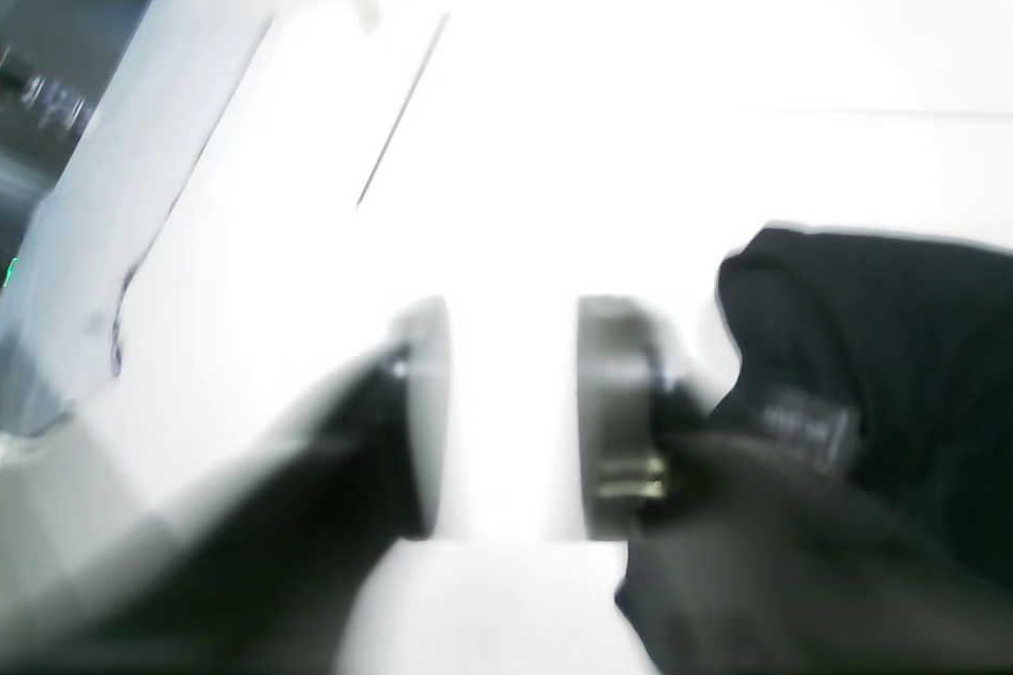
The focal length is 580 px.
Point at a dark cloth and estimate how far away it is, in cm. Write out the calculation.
Position in the image: (1001, 358)
Endpoints: (937, 542), (981, 248)
Size in the image = √((981 − 937)² + (542 − 248)²) = 297 px
Actual size ≈ 10.8 cm
Depth = focal length × actual size / size in the image = 580 × 10.8 / 297 = 21.1 cm
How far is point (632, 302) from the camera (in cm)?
30.8
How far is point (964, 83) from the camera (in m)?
0.25
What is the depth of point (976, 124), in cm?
24.0
